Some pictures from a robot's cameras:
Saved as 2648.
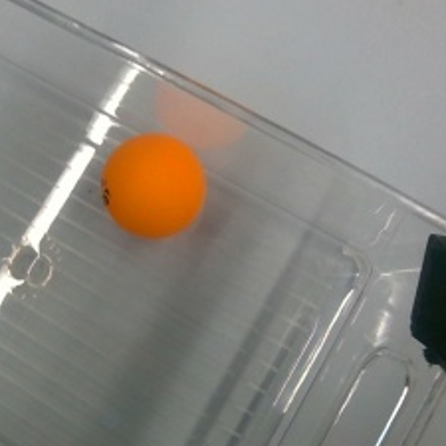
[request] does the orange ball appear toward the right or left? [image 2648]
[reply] Left
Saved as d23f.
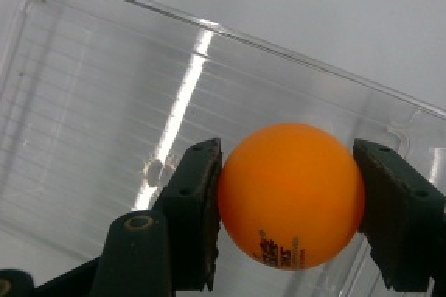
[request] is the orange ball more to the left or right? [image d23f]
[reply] Right
